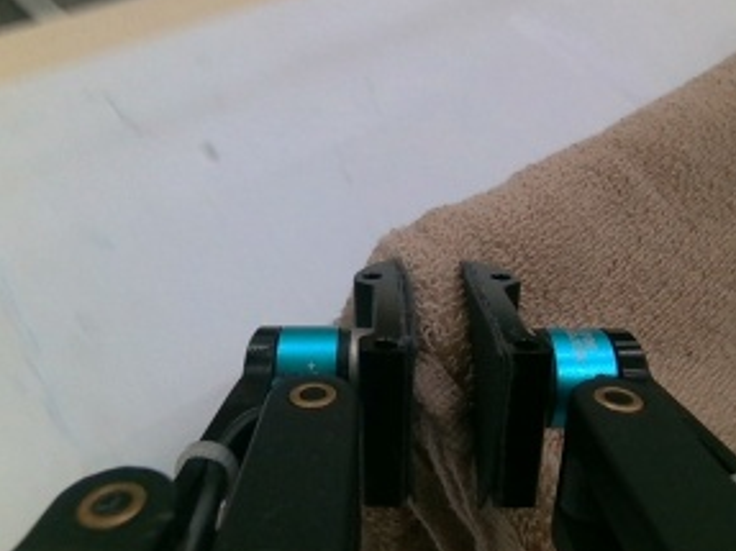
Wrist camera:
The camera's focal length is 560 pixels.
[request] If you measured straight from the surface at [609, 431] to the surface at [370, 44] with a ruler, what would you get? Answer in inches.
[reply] 10.4 in.
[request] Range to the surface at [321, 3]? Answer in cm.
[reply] 30.9 cm.
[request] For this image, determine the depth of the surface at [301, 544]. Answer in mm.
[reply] 47 mm.
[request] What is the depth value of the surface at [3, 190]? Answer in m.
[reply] 0.219 m.
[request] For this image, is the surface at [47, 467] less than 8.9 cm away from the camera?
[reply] Nope.
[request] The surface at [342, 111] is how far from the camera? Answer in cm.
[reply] 25.5 cm.
